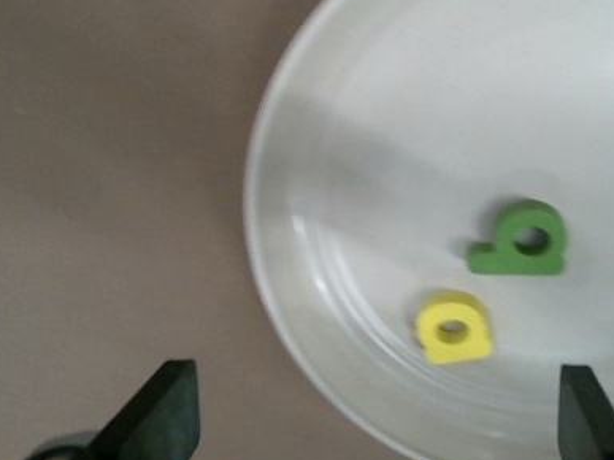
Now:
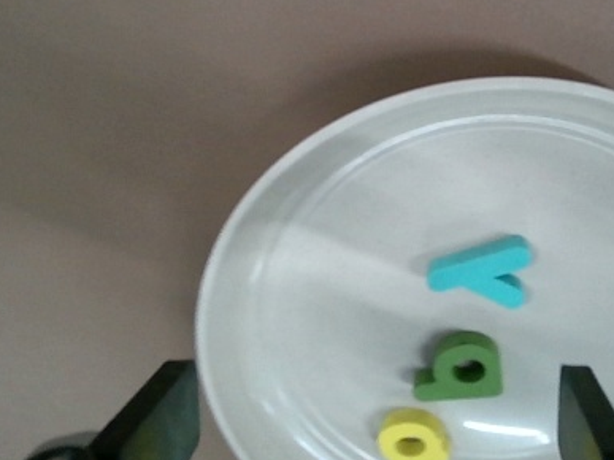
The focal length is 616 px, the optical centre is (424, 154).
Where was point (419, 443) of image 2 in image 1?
[462, 329]
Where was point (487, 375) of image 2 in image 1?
[552, 248]
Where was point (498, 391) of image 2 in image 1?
[561, 270]
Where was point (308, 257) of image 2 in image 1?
[379, 94]
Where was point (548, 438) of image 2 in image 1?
[598, 338]
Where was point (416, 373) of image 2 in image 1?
[471, 245]
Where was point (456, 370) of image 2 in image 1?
[517, 239]
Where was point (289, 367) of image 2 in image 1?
[336, 224]
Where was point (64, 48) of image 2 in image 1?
out of view
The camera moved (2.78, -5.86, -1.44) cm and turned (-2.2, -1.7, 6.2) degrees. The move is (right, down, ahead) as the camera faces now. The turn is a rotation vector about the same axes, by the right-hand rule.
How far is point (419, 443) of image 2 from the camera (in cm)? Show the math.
In image 1: (462, 329)
Lens distortion: small
Without the rotation = (462, 329) rotated by (2.2, 1.7, -6.2) degrees = (497, 298)
Disparity in y = 298 - 443 = -145 px
Pixels from centre = 298 - 154 = 144 px
Depth = (focal length · move down - pixels from centre · move ahead) / disparity = (616 · (-5.86) - 144 · (-1.44)) / (-145) = (-3609.76 - (-207.36)) / (-145) = -3402.4 / (-145) = 23.5 cm
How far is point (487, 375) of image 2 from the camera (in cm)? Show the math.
In image 1: (552, 248)
Lens distortion: small
Without the rotation = (552, 248) rotated by (2.2, 1.7, -6.2) degrees = (579, 209)
Disparity in y = 209 - 375 = -166 px
Pixels from centre = 209 - 154 = 55 px
Depth = (focal length · move down - pixels from centre · move ahead) / disparity = (616 · (-5.86) - 55 · (-1.44)) / (-166) = (-3609.76 - (-79.2)) / (-166) = -3530.56 / (-166) = 21.3 cm
